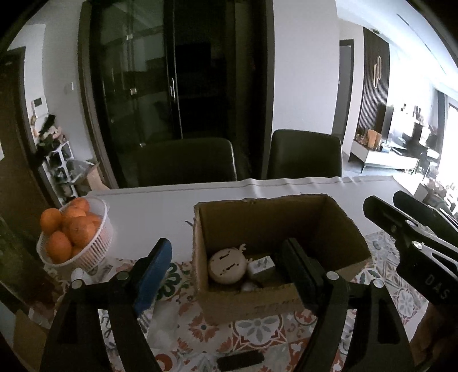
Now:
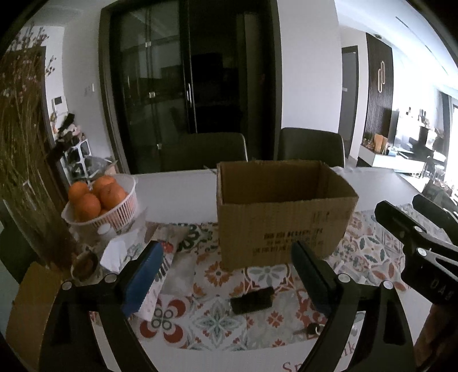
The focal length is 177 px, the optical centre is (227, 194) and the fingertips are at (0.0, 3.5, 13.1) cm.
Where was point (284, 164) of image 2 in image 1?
[279, 201]
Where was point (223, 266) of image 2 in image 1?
[208, 320]
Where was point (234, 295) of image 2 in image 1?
[222, 351]
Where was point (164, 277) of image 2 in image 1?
[146, 335]
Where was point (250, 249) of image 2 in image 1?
[238, 315]
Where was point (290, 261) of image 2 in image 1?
[284, 312]
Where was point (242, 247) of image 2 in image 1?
[228, 314]
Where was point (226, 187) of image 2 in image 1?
[208, 232]
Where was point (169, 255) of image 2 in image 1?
[149, 310]
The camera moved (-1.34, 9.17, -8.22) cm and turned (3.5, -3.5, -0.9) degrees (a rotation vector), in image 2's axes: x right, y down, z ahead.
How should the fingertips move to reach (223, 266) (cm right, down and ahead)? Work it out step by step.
Same point in image 1: (208, 320)
Lens distortion: too large to triangulate
Depth ≈ 31.7 cm
Right of the camera ≈ -0.8 cm
Down from the camera ≈ 13.8 cm
Offset = (right, down, depth) - fingertips = (-0.8, 13.8, 31.7) - (0.0, 3.5, 13.1) = (-0.8, 10.3, 18.6) cm
Between the fingers? no
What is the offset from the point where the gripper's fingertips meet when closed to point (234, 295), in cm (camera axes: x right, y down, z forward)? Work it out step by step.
Same point in image 1: (222, 351)
Lens distortion: too large to triangulate
Depth ≈ 26.6 cm
Right of the camera ≈ 1.3 cm
Down from the camera ≈ 17.2 cm
Offset = (right, down, depth) - fingertips = (1.3, 17.2, 26.6) - (0.0, 3.5, 13.1) = (1.3, 13.7, 13.5) cm
Between the fingers? no
